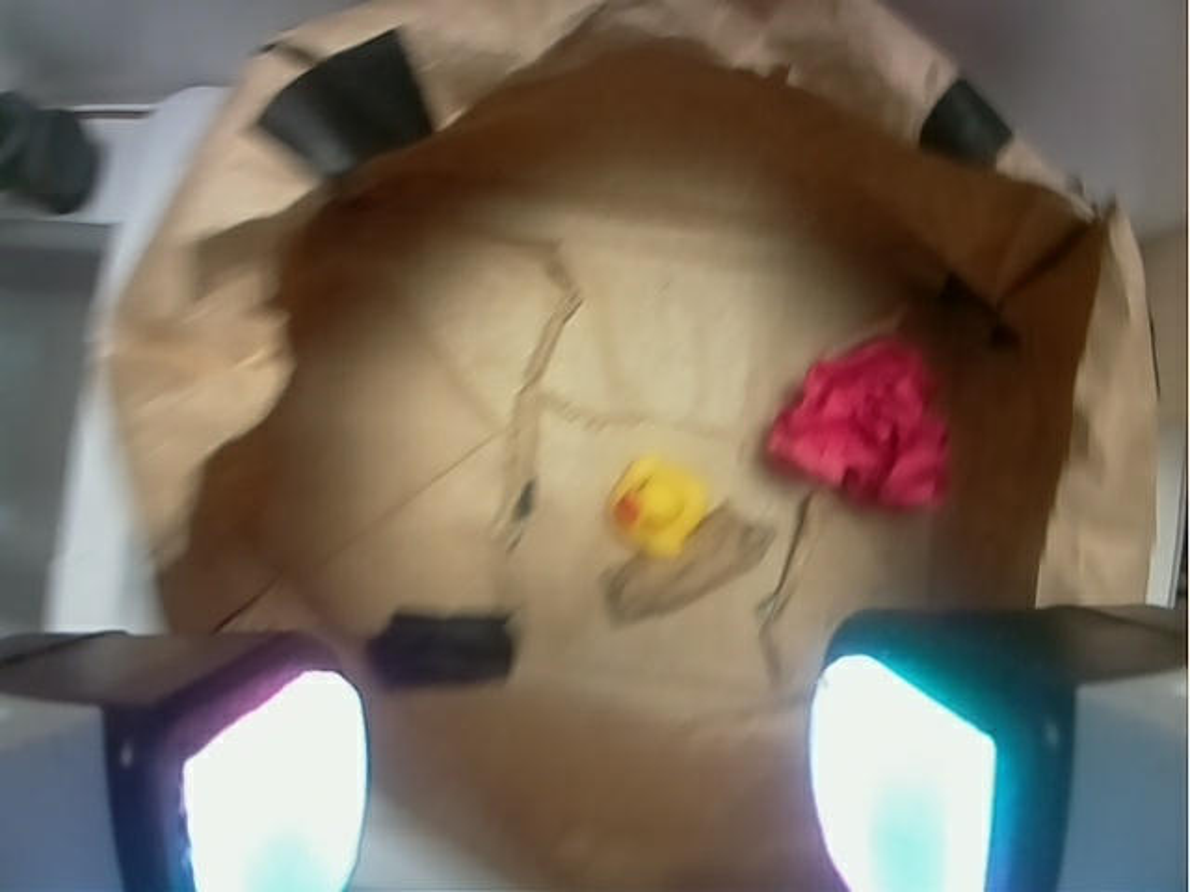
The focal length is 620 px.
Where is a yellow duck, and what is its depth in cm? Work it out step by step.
Location: (659, 500)
Edge pixels: (632, 541), (683, 468)
Size in pixels = √((683 - 632)² + (541 - 468)²) = 89 px
Actual size ≈ 3.2 cm
Distance = focal length × actual size / size in pixels = 620 × 3.2 / 89 = 22.3 cm
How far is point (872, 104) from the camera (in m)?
0.147
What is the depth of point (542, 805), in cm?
21.9
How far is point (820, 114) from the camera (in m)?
0.169
